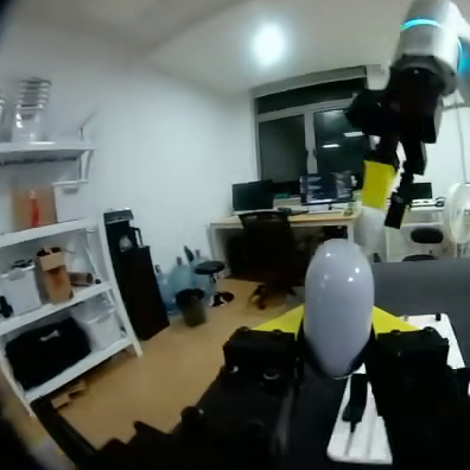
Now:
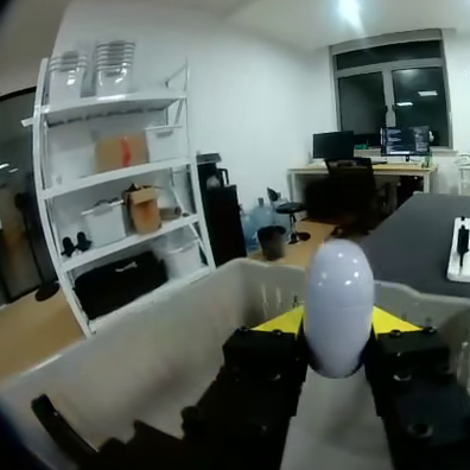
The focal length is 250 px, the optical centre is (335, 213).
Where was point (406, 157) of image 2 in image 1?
[328, 205]
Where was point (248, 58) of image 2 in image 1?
[166, 103]
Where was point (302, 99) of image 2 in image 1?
[220, 146]
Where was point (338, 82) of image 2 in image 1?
[259, 127]
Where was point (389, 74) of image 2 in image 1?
[311, 116]
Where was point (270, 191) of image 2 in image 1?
[186, 251]
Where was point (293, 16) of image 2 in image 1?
[214, 55]
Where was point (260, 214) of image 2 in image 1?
[178, 275]
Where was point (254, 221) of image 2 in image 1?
[173, 283]
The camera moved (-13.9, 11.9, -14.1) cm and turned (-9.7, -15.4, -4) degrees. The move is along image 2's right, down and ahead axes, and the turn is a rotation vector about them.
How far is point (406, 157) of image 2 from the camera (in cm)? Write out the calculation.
In image 1: (328, 205)
Lens distortion: small
Without the rotation = (328, 205) rotated by (9.7, 15.4, 4) degrees = (399, 163)
Parallax in x = 399 − 406 = -7 px, too small to triangulate
Depth ≈ 269.8 cm
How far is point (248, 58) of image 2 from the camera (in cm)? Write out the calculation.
In image 1: (166, 103)
Lens distortion: too large to triangulate
Depth ≈ 227.1 cm
